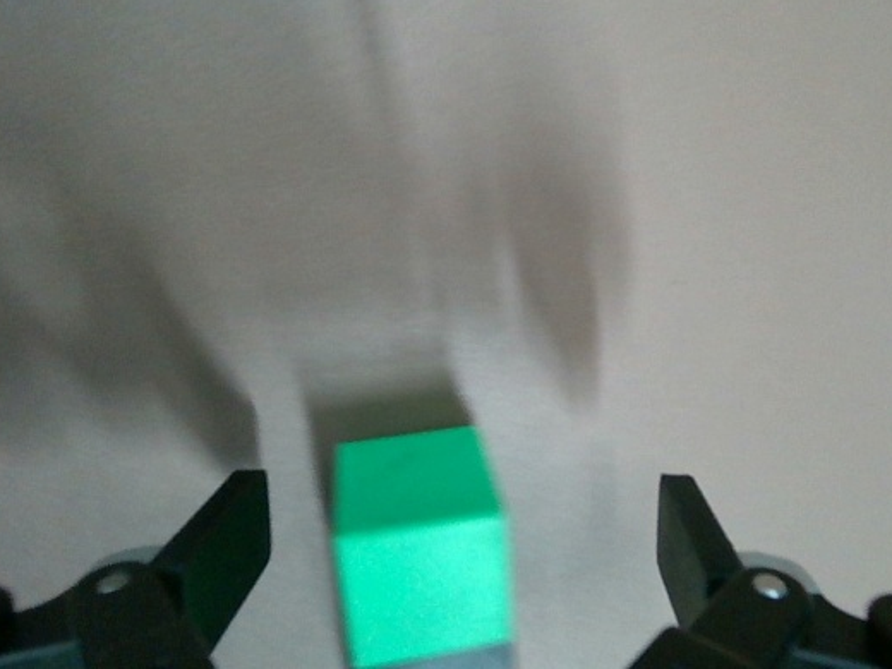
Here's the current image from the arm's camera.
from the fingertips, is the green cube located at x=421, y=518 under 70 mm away yes
